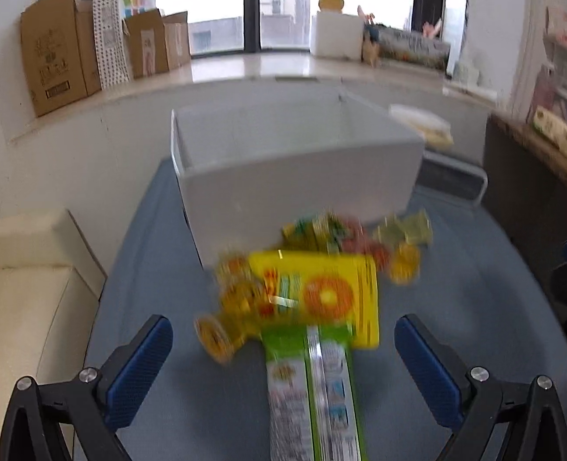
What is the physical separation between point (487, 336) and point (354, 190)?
22.5 centimetres

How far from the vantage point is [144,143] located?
527 millimetres

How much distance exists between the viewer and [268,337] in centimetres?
21.3

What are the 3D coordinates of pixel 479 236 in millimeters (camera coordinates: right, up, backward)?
(291, -6, -323)

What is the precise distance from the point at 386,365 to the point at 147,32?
0.903 meters

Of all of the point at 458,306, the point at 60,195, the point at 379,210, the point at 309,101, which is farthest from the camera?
the point at 60,195

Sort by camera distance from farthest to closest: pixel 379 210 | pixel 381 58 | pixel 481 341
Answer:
1. pixel 381 58
2. pixel 379 210
3. pixel 481 341

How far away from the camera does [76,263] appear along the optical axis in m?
0.633

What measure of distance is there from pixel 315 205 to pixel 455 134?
1.896 feet

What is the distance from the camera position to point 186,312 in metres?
0.243

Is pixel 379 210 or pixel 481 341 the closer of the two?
pixel 481 341

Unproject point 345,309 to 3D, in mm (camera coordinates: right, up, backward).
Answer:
(55, -69, -226)

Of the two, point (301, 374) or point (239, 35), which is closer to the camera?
point (301, 374)

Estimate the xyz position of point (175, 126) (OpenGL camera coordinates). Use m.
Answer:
(-0.143, 0.139, -0.318)

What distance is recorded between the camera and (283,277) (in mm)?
242

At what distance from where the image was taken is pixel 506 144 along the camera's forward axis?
60.6 cm

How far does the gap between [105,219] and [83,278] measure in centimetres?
21.2

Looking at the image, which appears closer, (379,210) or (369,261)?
(369,261)

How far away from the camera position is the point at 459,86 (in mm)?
620

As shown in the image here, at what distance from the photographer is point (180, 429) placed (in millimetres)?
160

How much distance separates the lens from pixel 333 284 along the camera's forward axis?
24.0 centimetres

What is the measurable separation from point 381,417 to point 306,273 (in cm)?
14.7

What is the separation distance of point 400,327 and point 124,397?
0.107m
